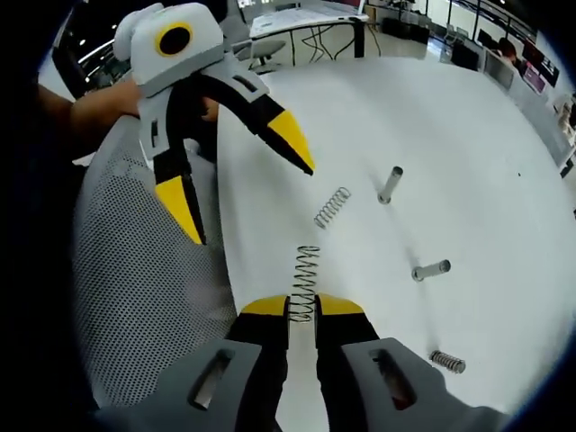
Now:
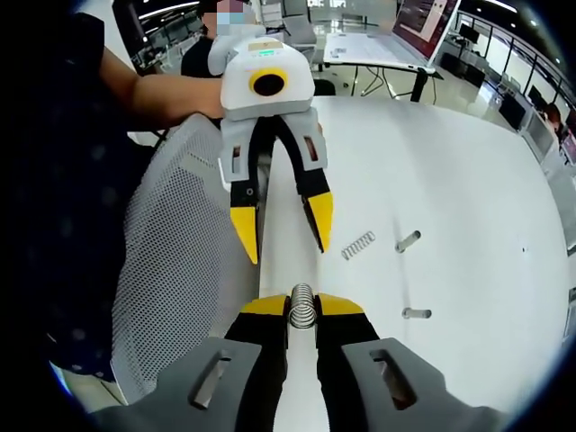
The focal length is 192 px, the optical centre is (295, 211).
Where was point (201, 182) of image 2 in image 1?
[141, 184]
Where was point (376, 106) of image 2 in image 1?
[319, 68]
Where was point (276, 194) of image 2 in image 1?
[227, 179]
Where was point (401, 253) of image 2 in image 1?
[388, 203]
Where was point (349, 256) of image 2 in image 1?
[324, 222]
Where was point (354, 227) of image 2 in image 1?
[322, 188]
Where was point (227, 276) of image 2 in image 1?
[192, 284]
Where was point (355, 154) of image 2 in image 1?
[305, 115]
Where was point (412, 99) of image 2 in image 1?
[356, 56]
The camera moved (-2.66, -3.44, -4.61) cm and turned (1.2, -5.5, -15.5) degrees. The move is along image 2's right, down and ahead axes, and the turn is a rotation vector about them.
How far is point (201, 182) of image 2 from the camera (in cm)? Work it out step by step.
In image 1: (141, 184)
Lens distortion: too large to triangulate
Estimated depth ≈ 22.8 cm
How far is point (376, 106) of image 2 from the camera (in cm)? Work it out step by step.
In image 1: (319, 68)
Lens distortion: too large to triangulate
Estimated depth ≈ 42.2 cm
